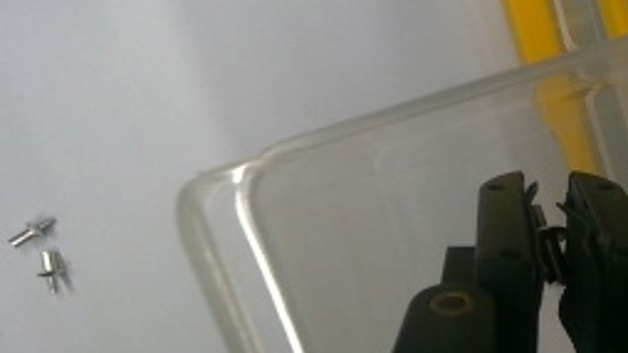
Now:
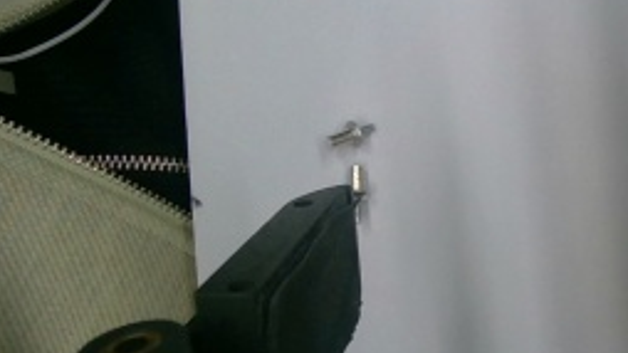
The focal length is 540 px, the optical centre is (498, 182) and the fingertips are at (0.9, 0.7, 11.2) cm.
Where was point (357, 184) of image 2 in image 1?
[49, 265]
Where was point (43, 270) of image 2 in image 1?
out of view
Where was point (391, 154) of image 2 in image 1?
[75, 234]
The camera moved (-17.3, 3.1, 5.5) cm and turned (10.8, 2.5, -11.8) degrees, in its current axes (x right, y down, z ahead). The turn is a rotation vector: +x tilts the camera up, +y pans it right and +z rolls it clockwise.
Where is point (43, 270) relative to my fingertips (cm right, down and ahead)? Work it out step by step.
Match in image 1: out of view, so can't triangulate
Estimated depth ≈ 17.5 cm
Right of the camera ≈ -14.9 cm
Down from the camera ≈ 2.9 cm
From the fingertips = (right, down, depth) - fingertips = (-14.9, 2.9, 17.5) - (0.9, 0.7, 11.2) = (-15.8, 2.2, 6.3) cm
Would the fingertips close on that exact spot? no
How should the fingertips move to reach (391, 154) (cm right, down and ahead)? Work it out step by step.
Match in image 1: (75, 234)
Lens distortion: small
With the camera's turn undone = (75, 234) rotated by (-10.8, -2.5, 11.8) degrees = (13, 246)
Shift in x = 13 - 391 = -378 px
Pixels from centre = 13 - 498 = -485 px
Depth = (focal length × move right - pixels from centre × move ahead) / shift = (540 × (-17.3) - (-485) × 5.5) / (-378) = (-9342 - (-2667.5)) / (-378) = -6674.5 / (-378) = 17.7 cm
Right of the camera = (x - centre x) × depth / focal length = (391 - 498) × 17.7 / 540 = -3.5 cm
Down from the camera = (y - centre y) × depth / focal length = (154 - 182) × 17.7 / 540 = -0.9 cm
From the fingertips = (right, down, depth) - fingertips = (-3.5, -0.9, 17.7) - (0.9, 0.7, 11.2) = (-4.4, -1.6, 6.5) cm
Would the fingertips close on that exact spot? no
